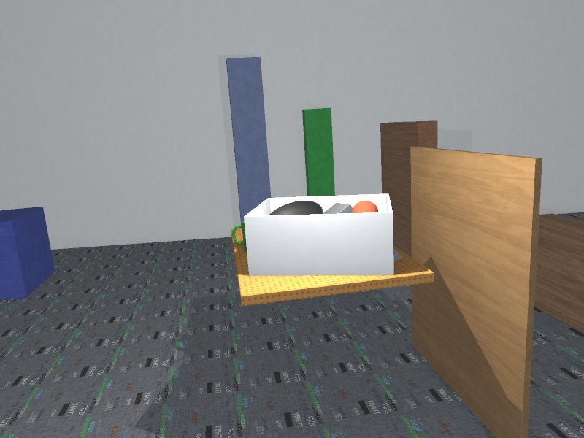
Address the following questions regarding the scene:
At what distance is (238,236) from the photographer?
1.731 metres

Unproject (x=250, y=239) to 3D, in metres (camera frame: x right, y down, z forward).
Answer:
(-0.114, 0.058, 1.242)

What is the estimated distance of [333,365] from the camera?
1.985 metres

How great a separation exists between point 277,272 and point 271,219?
15.3cm

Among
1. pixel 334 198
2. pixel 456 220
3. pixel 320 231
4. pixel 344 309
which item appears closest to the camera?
pixel 320 231

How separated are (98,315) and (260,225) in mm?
1912

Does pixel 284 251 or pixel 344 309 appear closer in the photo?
pixel 284 251

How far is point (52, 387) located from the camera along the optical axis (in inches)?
76.85

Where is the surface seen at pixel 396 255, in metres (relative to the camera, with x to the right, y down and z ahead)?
(0.319, 0.110, 1.364)

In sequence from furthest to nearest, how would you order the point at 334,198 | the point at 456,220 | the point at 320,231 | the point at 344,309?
1. the point at 344,309
2. the point at 456,220
3. the point at 334,198
4. the point at 320,231

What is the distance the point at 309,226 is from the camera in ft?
3.953

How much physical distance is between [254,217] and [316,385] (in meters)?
0.945

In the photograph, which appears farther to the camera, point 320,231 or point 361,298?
point 361,298

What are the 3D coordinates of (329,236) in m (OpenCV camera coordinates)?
(0.101, 0.048, 1.202)

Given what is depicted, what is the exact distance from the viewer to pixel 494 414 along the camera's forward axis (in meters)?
1.480

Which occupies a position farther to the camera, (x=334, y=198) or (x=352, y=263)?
(x=334, y=198)

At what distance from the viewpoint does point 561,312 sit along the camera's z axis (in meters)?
2.236

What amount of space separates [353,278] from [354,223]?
14.8 centimetres

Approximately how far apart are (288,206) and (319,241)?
22.5cm

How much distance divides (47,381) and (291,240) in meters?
1.506

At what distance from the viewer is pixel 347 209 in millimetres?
1316

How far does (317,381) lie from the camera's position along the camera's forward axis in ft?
6.139

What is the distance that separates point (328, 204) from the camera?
4.857ft
